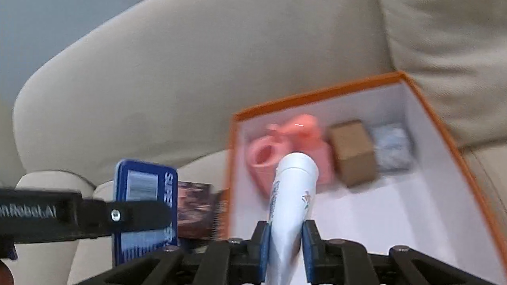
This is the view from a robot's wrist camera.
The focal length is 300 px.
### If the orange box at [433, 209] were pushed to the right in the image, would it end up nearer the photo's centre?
No.

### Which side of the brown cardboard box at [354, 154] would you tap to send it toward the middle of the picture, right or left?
Right.

